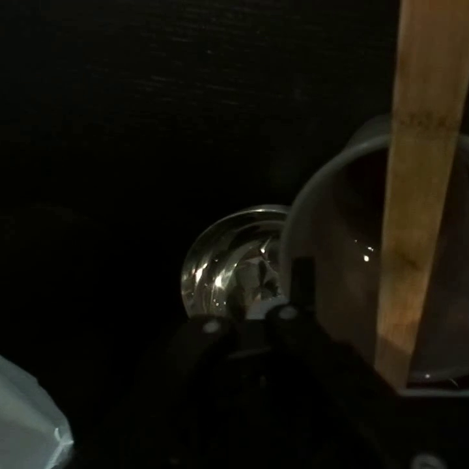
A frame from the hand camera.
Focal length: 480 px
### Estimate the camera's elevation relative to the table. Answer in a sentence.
The camera is at 0.329 metres.

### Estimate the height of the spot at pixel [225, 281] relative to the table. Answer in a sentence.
It's 0.047 metres up.

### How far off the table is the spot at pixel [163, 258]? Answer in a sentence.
Its height is 0.000 metres.

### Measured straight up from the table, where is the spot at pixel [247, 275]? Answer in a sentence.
It's 0.038 metres up.

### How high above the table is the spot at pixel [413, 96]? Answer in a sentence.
Its height is 0.192 metres.

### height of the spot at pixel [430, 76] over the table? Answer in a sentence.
Its height is 0.194 metres.

